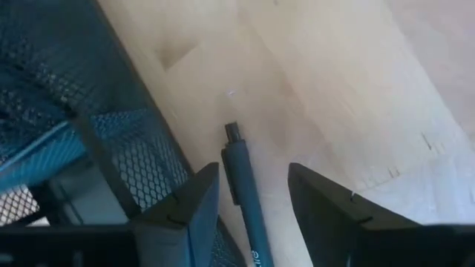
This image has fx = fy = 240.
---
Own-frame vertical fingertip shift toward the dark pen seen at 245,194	down
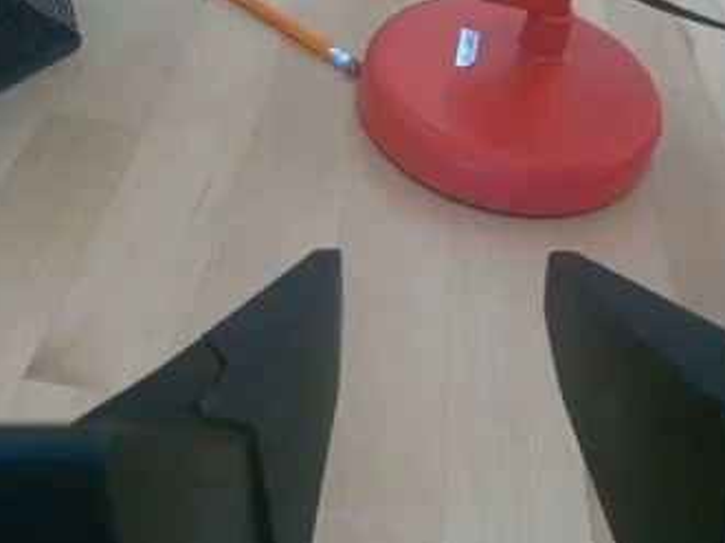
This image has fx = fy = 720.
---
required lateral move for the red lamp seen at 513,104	right
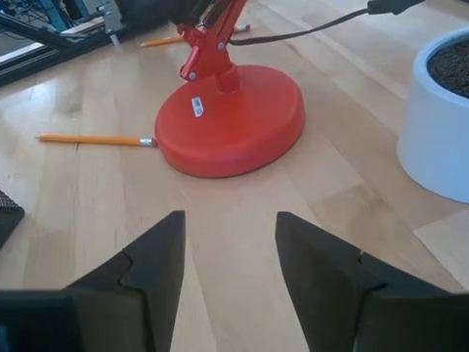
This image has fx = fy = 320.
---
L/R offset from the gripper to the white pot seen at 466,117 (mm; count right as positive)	127
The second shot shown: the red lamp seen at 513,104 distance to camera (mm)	327
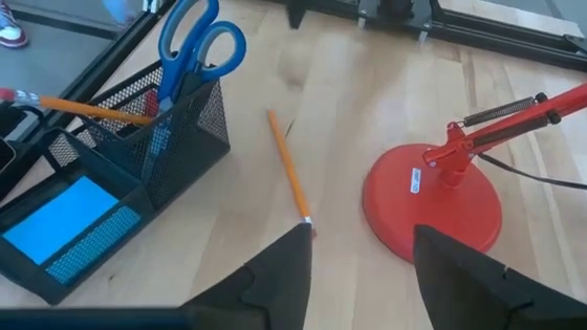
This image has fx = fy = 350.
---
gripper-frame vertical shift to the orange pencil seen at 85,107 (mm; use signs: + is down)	-26
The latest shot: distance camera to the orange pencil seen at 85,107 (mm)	246
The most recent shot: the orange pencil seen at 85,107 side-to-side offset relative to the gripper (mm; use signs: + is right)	-191
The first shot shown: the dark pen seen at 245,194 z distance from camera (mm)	116
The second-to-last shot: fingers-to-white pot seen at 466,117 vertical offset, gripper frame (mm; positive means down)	-26
